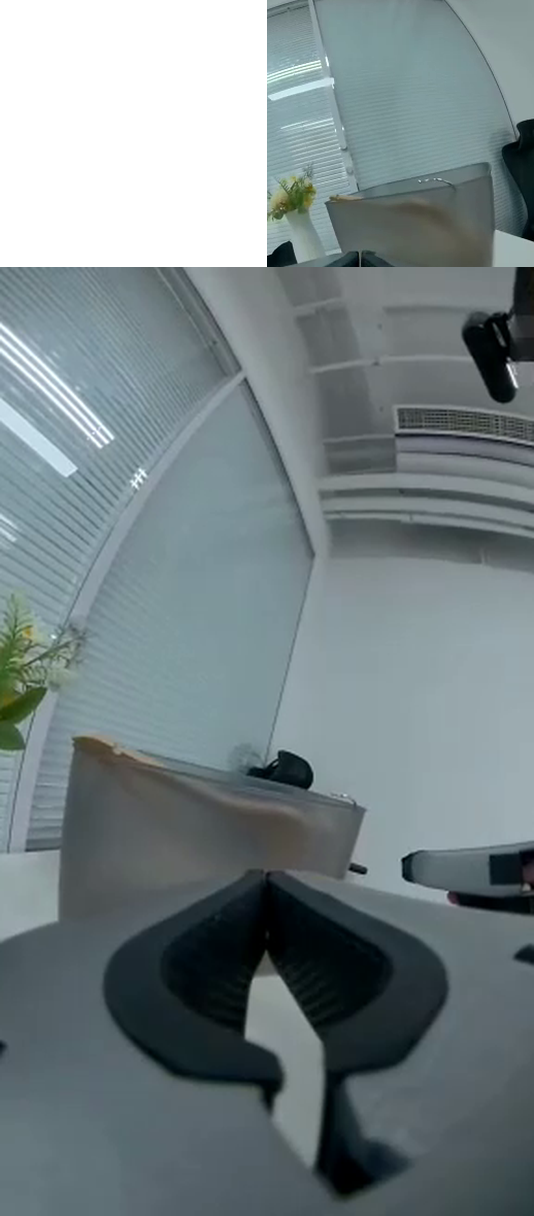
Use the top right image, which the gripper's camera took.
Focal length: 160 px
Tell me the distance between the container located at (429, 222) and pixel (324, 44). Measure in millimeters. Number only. 988
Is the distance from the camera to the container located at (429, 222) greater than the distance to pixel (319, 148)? nope
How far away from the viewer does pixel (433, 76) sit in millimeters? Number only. 930
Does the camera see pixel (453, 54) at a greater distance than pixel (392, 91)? yep
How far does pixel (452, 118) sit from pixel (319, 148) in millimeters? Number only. 712
